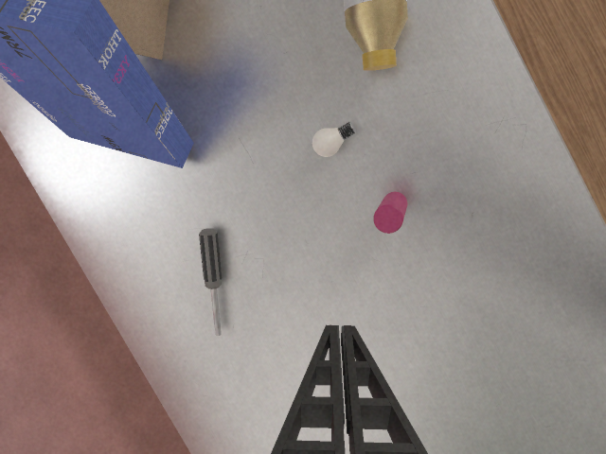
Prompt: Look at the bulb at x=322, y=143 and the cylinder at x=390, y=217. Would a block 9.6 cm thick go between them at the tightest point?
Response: No

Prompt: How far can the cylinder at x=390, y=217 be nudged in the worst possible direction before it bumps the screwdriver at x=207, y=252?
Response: 18.6 cm

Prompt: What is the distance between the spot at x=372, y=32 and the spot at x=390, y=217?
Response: 15.9 cm

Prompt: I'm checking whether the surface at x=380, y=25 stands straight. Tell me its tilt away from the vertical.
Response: 57°

